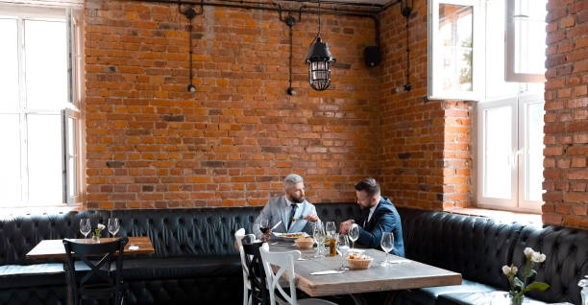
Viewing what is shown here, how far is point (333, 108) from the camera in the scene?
6.81 m

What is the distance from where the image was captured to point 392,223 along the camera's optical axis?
4.49m

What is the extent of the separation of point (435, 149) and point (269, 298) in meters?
2.68

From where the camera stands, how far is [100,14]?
19.8ft

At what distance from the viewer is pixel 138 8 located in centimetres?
614

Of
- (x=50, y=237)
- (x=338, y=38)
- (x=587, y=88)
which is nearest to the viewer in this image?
(x=587, y=88)

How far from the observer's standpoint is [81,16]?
20.4 ft

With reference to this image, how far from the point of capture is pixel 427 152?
598 centimetres

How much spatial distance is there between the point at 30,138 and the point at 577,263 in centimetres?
533

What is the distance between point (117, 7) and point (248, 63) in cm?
148

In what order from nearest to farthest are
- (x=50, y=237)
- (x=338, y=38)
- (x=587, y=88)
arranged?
(x=587, y=88)
(x=50, y=237)
(x=338, y=38)

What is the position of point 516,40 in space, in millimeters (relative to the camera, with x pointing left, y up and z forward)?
(-1655, 833, 4367)

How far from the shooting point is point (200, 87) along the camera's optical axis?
632cm

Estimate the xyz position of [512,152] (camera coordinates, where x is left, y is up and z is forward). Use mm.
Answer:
(-1938, 4, 5203)

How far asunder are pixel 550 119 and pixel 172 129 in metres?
3.71

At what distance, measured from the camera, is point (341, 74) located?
6.82 metres

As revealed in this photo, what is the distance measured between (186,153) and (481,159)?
3.03 metres

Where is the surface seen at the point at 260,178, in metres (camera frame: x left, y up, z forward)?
(0.37, -0.29, 6.54)

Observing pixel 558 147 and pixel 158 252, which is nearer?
pixel 558 147

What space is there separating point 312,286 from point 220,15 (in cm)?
404

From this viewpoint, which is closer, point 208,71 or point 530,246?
point 530,246

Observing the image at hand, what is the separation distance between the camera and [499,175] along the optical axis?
5477 mm

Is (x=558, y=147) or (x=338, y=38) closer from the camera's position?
(x=558, y=147)
